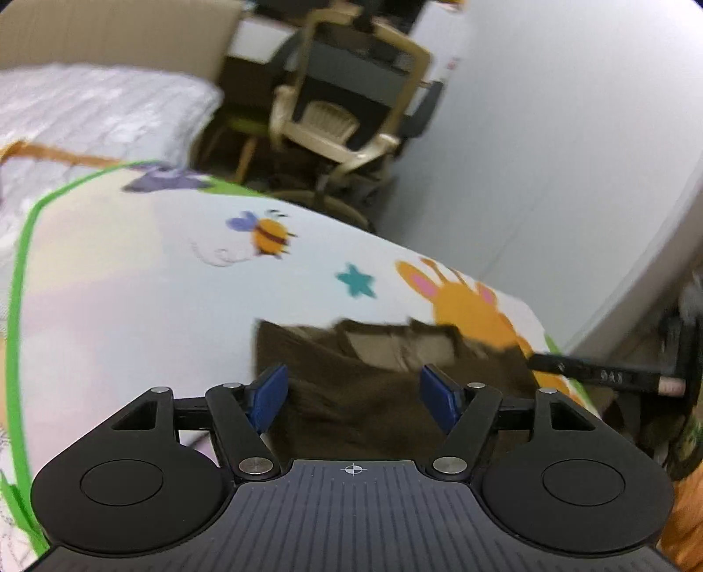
[request] What's the z-distance of the spot at (481,331) from the camera?
[reply] About 38.3 centimetres.
[request] what is distance of the spot at (603,130) to the camera
[reply] About 64.8 centimetres.
[request] How far apart, point to point, are the spot at (142,166) and the spot at (603,130)?
[reply] About 107.0 centimetres.
[request] So how far is the spot at (381,328) from the spot at (542,402)?
[reply] About 22.0 centimetres.
[request] Please report the distance between the lens and the spot at (512,243).
[reply] About 96.4 centimetres.
[request] Estimate, in the real 3D scene, the distance from the spot at (139,342) to the spot at (481,331).
[reply] About 35.8 centimetres.
